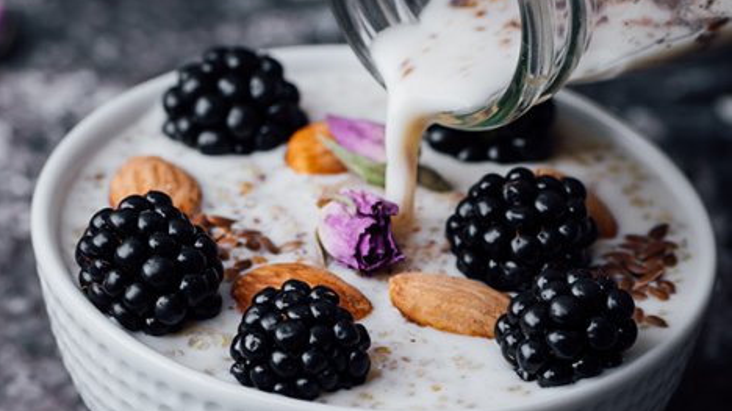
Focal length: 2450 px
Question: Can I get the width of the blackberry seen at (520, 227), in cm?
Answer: About 2.4 cm

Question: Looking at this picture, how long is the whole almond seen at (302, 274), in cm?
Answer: About 2.3 cm

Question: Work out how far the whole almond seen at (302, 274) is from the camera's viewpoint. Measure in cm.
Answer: About 42.5 cm

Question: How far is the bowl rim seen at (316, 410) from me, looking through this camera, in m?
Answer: About 0.395 m

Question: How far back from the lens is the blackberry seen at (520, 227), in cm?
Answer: About 42.7 cm

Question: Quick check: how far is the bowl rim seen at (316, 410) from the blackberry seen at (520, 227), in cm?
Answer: About 5.6 cm

